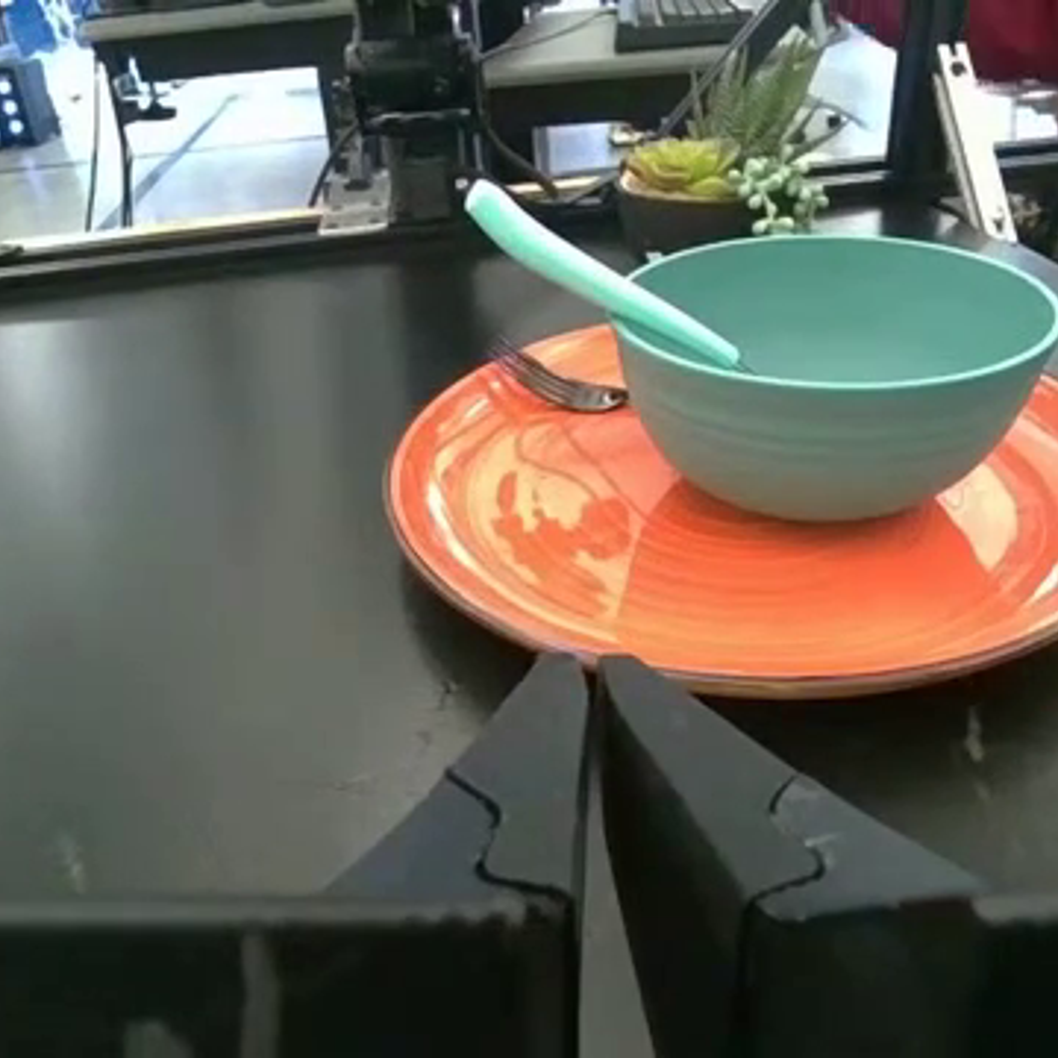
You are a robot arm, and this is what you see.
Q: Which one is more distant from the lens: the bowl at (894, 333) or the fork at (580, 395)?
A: Probably the fork.
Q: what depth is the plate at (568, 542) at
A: I'd estimate 34.1 cm.
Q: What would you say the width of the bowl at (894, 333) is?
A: Close to 12.3 cm.
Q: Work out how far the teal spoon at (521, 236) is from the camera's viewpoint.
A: I'd estimate 31.0 cm.
